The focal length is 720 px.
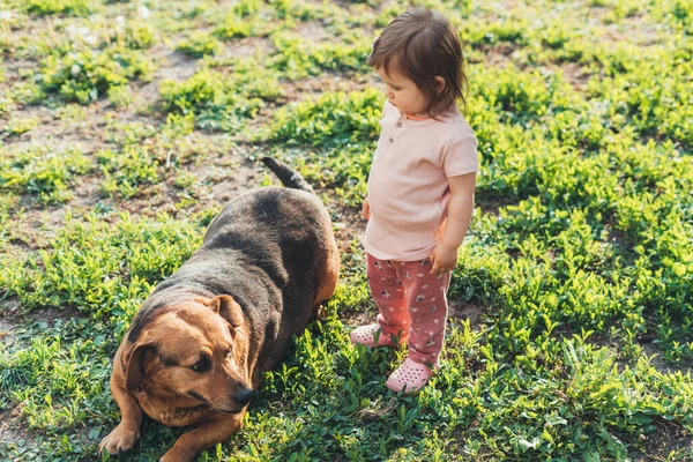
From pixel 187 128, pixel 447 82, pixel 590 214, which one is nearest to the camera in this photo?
pixel 447 82

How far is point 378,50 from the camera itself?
3.53 m

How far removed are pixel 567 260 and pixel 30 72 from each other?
610 cm

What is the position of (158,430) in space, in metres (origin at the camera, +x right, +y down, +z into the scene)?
(-1.08, 1.14, 4.14)

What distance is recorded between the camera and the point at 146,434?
13.5ft

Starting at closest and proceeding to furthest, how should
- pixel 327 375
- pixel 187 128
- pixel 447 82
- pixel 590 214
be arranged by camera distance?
1. pixel 447 82
2. pixel 327 375
3. pixel 590 214
4. pixel 187 128

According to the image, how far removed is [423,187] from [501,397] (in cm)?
140

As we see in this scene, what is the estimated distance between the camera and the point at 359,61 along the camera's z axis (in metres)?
8.23

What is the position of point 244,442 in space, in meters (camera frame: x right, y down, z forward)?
(-0.58, 1.21, 4.11)

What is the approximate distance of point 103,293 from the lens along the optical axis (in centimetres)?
511

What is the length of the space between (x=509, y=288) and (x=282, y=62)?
4348 mm

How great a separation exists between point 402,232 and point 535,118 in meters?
3.67

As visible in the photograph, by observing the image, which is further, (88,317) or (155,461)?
(88,317)

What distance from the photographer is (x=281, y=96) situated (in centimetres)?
766

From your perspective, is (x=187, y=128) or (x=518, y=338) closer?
(x=518, y=338)

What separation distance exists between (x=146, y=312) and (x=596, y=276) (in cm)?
314

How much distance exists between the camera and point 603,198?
5.89 meters

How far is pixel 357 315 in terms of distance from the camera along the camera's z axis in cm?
507

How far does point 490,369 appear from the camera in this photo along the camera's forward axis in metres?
4.46

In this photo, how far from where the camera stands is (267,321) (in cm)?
438

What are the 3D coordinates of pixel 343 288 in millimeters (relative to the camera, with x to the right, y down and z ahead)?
(-21, 413, 5211)

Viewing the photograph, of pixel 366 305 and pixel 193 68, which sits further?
pixel 193 68

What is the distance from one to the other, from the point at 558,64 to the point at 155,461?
6247 mm
